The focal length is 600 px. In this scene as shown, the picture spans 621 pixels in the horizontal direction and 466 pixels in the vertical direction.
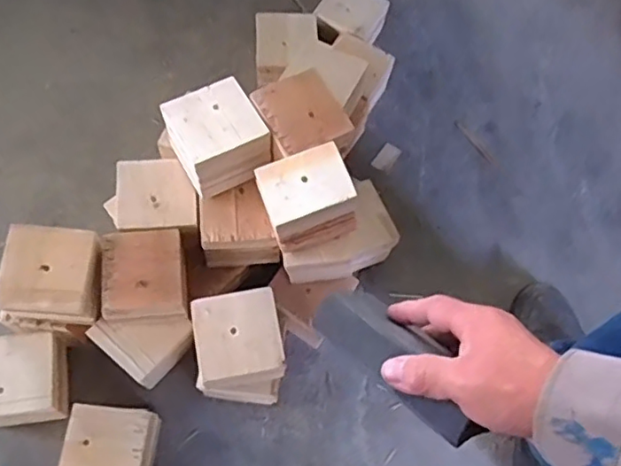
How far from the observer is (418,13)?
1037 mm

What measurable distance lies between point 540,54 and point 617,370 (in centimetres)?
76.3

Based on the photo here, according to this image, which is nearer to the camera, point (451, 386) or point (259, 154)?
point (451, 386)

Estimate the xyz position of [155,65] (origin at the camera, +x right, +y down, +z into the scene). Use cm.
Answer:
(-24.8, -26.9, 96.7)

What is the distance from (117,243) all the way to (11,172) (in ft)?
1.014

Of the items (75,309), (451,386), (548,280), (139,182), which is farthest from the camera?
(548,280)

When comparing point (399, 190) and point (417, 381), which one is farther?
point (399, 190)

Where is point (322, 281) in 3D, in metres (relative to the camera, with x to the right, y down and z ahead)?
(0.014, 0.060, 0.753)

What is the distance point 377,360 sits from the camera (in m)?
0.447

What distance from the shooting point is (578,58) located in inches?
39.00

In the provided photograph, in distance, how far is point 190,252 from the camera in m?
0.734

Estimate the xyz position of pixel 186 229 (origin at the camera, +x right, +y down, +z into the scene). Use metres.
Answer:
(-0.146, -0.004, 0.709)

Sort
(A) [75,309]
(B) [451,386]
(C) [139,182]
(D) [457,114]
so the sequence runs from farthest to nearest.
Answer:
(D) [457,114] → (C) [139,182] → (A) [75,309] → (B) [451,386]

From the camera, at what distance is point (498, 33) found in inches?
40.52

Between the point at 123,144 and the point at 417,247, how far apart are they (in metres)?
0.460

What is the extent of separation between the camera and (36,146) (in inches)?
35.28

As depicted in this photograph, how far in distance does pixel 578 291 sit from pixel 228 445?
52.0 cm

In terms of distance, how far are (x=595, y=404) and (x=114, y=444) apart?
20.37 inches

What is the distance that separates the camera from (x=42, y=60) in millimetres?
943

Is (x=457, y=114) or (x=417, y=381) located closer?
(x=417, y=381)

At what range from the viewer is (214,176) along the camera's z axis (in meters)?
0.670

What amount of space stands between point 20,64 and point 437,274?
2.323ft

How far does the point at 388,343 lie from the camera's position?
1.466ft
